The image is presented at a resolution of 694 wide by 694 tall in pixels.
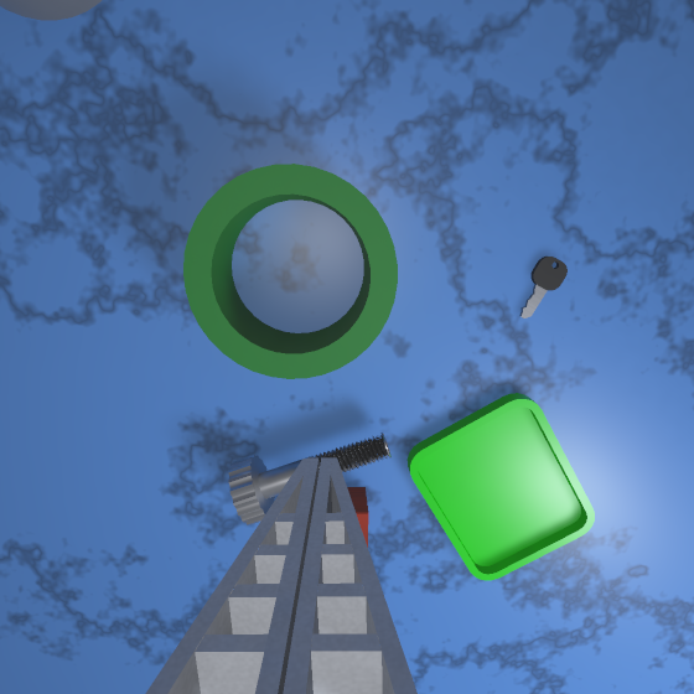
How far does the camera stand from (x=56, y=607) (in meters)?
0.325

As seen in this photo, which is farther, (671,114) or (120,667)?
(120,667)

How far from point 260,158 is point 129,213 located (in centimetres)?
7.9

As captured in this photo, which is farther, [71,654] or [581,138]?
[71,654]

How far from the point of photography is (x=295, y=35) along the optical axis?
0.245 meters

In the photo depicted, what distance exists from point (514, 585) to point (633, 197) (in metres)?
0.263

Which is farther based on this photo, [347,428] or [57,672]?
[57,672]

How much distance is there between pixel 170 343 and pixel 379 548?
19.1 centimetres

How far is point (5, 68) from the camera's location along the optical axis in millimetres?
245

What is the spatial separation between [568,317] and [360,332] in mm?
137

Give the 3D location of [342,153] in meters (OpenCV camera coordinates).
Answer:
(-0.002, -0.106, 0.260)

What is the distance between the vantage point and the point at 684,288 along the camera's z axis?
284mm

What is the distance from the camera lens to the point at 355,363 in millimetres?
289

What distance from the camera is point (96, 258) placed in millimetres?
269

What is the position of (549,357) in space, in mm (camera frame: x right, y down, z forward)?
(124, 6, 292)

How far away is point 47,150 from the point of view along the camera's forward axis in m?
0.255

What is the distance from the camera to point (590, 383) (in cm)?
29.7
